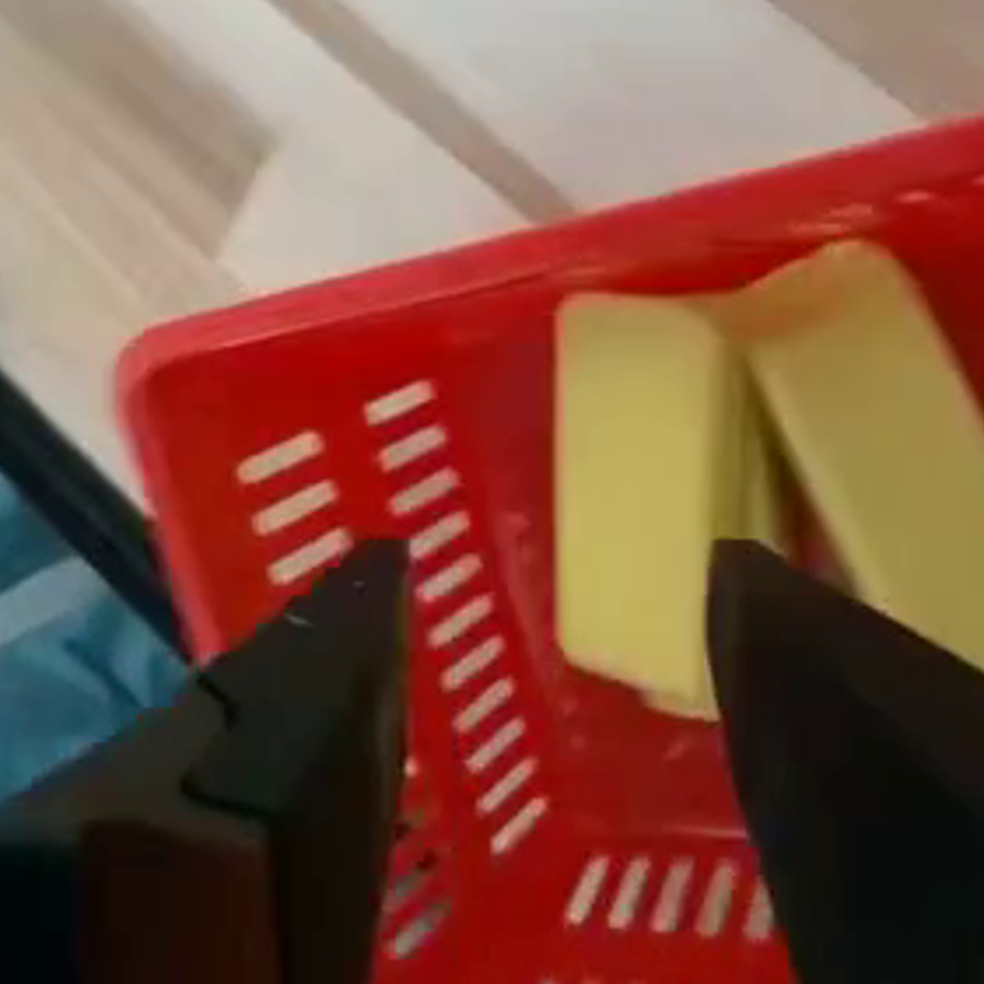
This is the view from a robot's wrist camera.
Query: Can you estimate how wide the yellow block at pixel x=649, y=390 actually is?
Result: 2.4 centimeters
Query: Can you tell how far the yellow block at pixel x=649, y=390 is from the camera?
Result: 13.7 centimeters
